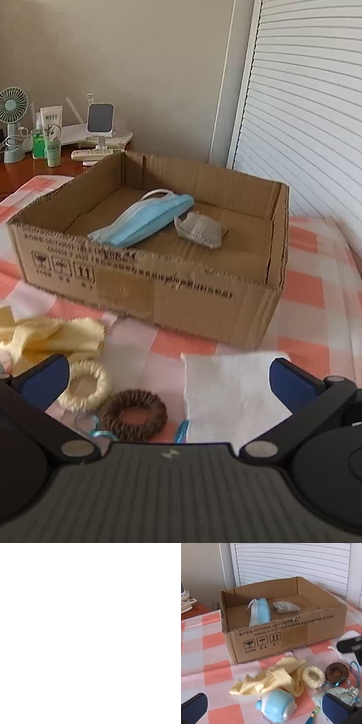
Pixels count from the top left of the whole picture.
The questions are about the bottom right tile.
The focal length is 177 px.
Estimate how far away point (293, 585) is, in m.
0.531
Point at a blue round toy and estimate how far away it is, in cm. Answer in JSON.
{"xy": [279, 705], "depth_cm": 22.5}
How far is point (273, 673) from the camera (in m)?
0.276
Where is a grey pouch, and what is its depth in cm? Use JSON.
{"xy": [286, 607], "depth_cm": 41.9}
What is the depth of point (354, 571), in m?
0.457
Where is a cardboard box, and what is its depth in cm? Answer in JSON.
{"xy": [291, 636], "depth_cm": 33.4}
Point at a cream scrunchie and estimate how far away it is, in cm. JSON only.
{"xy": [313, 676], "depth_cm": 30.0}
